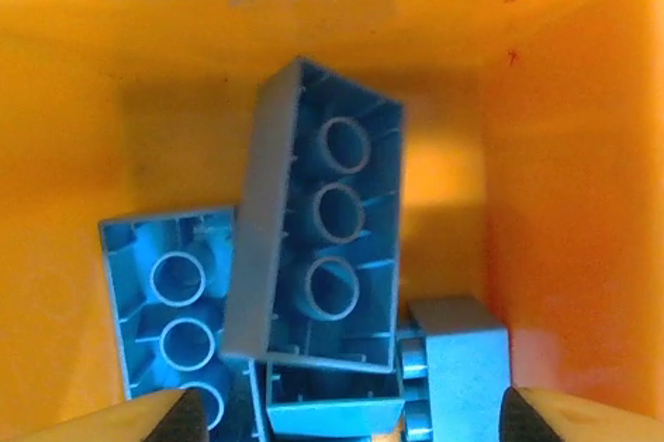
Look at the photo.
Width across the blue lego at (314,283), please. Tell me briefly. Looks like 3.7 cm.
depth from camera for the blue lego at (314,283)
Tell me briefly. 12.3 cm, roughly.
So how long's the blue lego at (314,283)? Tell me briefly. About 6.2 cm.
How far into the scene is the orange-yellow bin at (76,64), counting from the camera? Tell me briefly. 11.4 cm or so.
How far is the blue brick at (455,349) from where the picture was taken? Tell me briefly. I'd estimate 12.3 cm.
